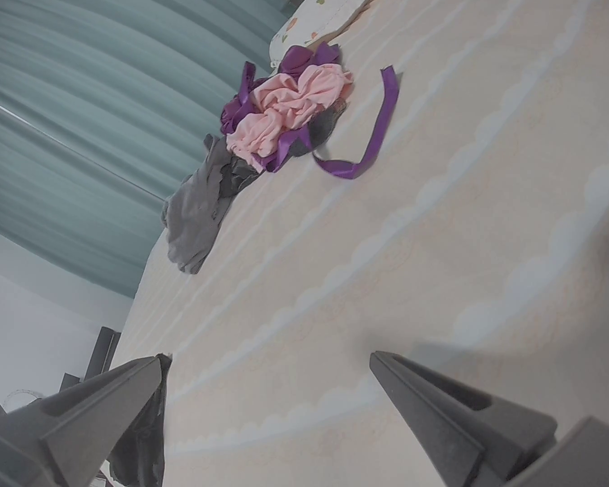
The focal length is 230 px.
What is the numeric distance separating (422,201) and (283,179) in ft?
0.671

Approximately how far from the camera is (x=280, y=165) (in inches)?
13.16

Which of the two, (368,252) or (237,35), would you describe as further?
(237,35)

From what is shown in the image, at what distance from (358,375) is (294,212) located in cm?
17.1

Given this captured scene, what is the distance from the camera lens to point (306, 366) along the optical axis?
0.148 meters

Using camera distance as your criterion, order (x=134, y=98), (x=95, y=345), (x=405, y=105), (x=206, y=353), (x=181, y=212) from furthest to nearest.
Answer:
(x=95, y=345)
(x=134, y=98)
(x=181, y=212)
(x=206, y=353)
(x=405, y=105)

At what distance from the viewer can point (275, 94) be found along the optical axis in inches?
12.27

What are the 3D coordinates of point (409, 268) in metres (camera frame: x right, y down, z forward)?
(0.060, 0.014, 0.129)

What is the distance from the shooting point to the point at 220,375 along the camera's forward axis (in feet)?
0.695

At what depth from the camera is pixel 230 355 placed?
216mm

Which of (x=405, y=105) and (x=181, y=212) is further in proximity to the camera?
(x=181, y=212)

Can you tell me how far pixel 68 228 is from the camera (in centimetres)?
149.5

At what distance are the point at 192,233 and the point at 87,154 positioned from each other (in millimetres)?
1703

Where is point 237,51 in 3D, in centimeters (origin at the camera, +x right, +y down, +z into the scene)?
(-34.7, -115.3, 111.0)

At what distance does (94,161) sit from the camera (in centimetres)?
124.2

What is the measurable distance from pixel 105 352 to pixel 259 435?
9.118ft

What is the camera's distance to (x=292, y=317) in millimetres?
180

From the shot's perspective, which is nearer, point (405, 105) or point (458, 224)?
point (458, 224)

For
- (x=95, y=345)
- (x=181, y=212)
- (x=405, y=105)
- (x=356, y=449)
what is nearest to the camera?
(x=356, y=449)

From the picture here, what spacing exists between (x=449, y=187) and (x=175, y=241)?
0.414 m

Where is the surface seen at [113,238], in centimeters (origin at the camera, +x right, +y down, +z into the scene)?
(-175.4, -4.5, 171.0)

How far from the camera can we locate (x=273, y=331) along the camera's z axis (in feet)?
0.619

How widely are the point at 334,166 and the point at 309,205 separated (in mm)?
46
